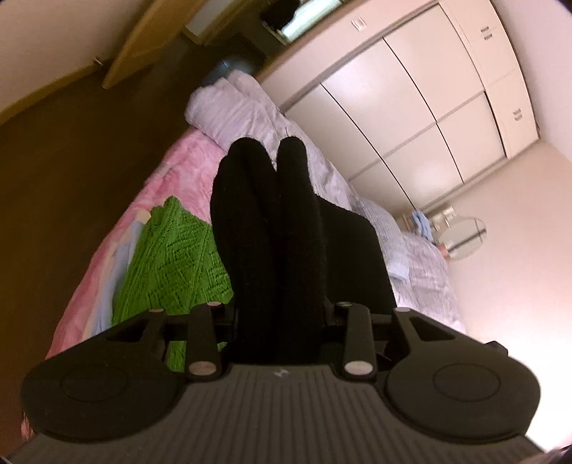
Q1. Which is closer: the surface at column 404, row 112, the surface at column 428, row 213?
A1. The closer one is the surface at column 404, row 112.

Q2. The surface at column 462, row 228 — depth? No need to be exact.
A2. Somewhere near 2.1 m.

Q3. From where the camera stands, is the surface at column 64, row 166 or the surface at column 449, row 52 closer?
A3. Going with the surface at column 64, row 166.

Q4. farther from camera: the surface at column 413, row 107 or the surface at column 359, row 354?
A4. The surface at column 413, row 107 is the more distant one.

